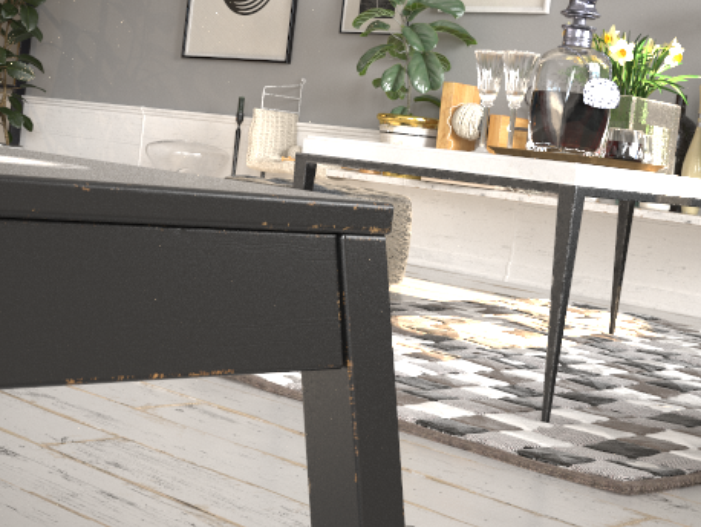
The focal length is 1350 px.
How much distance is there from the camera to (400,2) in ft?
19.1

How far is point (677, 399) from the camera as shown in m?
3.13

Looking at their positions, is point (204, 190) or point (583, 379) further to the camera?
point (583, 379)

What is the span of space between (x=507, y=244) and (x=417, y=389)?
10.5ft

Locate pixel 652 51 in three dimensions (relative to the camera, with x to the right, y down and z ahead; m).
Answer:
(0.75, -0.53, 3.39)

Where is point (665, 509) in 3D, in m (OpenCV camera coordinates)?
(0.47, 0.37, 2.11)

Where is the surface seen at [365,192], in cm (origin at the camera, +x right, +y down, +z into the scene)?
(5, -26, 485)

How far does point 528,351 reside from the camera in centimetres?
357

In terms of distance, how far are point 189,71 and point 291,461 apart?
5438mm

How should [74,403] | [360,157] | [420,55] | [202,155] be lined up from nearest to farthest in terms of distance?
[74,403], [360,157], [420,55], [202,155]

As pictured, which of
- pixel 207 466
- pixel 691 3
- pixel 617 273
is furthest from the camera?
pixel 691 3

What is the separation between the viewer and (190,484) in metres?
1.89

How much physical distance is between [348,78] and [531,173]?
3993mm

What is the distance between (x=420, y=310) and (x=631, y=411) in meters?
1.37

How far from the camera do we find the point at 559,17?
5.77m

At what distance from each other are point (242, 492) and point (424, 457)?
0.45 meters

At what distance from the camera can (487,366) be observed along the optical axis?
3210 mm

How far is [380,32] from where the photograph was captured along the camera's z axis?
6.39 metres

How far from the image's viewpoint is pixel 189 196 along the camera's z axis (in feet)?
2.12

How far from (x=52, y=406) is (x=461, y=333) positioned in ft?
5.42

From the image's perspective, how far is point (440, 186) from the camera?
5.80 meters

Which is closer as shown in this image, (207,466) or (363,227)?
(363,227)
